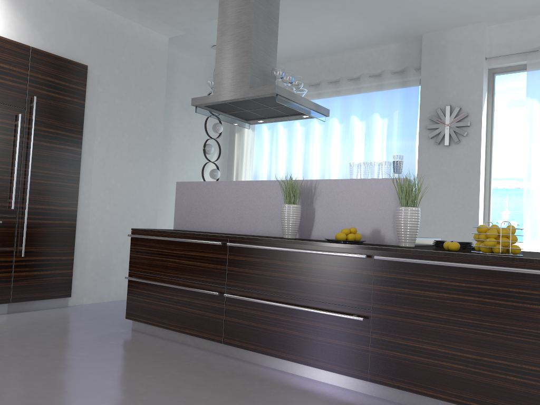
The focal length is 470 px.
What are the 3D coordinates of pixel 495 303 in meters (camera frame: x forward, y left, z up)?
(2.28, -1.10, -0.49)

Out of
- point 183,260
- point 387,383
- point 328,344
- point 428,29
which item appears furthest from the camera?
point 428,29

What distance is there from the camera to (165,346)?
11.4 feet

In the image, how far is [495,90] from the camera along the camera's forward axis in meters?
5.73

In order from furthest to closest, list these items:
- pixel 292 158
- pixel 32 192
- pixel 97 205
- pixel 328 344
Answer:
pixel 292 158
pixel 97 205
pixel 32 192
pixel 328 344

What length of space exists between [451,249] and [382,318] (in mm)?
537

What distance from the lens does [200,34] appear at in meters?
6.43

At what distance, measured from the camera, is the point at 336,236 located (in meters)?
3.02

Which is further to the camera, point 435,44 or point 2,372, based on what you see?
point 435,44

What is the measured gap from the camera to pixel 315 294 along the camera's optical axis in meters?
2.88

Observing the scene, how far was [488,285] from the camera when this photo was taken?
231cm

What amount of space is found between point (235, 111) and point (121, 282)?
2.37 metres

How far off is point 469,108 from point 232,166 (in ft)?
12.6

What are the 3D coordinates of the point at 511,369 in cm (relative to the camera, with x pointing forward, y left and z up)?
(222, -115, -79)

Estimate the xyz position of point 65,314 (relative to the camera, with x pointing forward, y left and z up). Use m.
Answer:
(4.40, 1.93, -1.05)

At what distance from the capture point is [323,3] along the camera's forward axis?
534 centimetres

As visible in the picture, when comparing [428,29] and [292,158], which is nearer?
[428,29]

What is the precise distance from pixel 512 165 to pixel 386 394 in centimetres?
398

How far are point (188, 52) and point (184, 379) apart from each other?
5.56 m

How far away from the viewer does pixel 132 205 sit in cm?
542

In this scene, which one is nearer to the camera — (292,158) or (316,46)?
(316,46)

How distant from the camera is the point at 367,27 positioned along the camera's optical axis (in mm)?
5908

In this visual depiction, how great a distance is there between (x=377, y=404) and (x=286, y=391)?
51 centimetres
